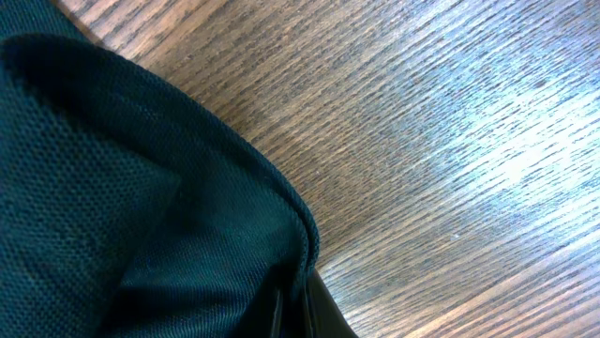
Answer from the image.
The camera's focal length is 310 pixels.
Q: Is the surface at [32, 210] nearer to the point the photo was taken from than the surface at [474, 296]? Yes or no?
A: Yes
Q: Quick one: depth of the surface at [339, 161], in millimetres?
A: 88
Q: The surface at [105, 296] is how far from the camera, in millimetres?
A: 92
